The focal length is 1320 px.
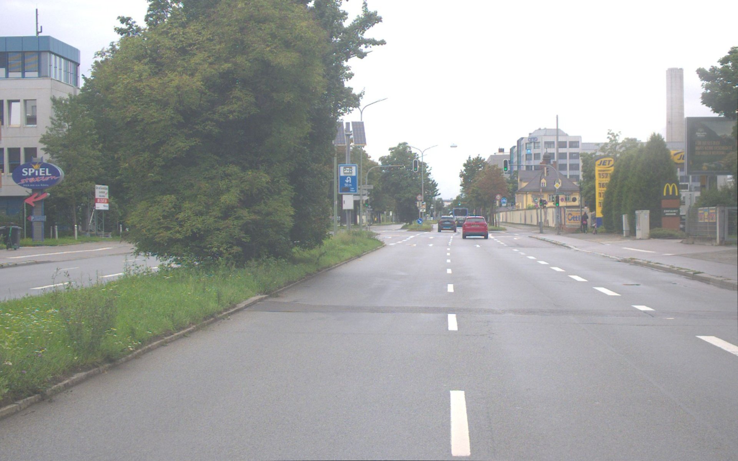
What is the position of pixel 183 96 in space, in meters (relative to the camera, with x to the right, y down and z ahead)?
(-3.49, -2.45, 25.14)

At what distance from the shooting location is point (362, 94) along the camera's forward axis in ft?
107

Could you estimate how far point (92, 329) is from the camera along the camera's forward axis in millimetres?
12314

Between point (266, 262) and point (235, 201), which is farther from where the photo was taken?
point (266, 262)

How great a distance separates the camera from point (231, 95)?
31.2 metres

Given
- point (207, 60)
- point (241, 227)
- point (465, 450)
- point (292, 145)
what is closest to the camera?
point (465, 450)

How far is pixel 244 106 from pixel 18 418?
17.0 meters

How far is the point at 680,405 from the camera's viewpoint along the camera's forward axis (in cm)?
1094

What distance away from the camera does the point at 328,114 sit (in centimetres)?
3146

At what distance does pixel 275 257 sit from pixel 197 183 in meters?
3.15

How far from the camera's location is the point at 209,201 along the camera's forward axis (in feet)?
83.7

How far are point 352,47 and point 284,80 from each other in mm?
3411

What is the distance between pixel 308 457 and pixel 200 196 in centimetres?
1748

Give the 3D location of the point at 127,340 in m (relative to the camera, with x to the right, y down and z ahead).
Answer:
(-2.38, 1.13, 13.11)

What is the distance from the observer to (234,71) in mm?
25141

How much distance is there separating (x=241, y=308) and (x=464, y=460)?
11475mm

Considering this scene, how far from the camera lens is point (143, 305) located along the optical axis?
54.1 feet

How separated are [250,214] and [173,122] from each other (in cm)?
236

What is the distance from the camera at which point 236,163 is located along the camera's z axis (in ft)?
86.8

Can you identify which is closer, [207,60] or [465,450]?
[465,450]

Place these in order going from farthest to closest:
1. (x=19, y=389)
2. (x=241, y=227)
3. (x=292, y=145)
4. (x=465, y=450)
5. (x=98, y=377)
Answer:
(x=292, y=145) > (x=241, y=227) > (x=98, y=377) > (x=19, y=389) > (x=465, y=450)

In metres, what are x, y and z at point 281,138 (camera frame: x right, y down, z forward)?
(-1.75, -1.80, 27.31)

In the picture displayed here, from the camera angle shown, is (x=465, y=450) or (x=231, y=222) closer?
(x=465, y=450)
